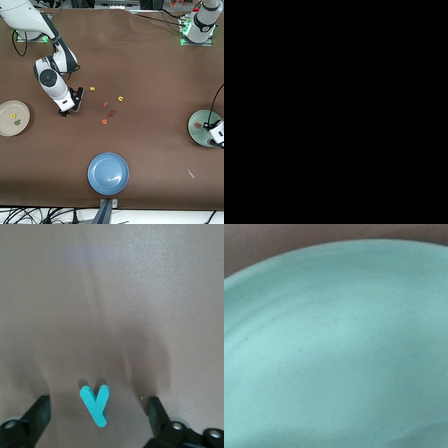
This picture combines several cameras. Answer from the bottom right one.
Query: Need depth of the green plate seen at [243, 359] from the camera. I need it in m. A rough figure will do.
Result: 0.17 meters
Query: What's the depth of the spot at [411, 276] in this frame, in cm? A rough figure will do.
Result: 15 centimeters
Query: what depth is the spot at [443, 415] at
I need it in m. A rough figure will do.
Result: 0.17 meters
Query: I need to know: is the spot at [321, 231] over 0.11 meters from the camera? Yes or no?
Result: yes
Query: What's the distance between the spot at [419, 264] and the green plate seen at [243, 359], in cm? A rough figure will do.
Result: 7 centimeters
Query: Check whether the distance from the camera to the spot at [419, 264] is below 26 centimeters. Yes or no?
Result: yes
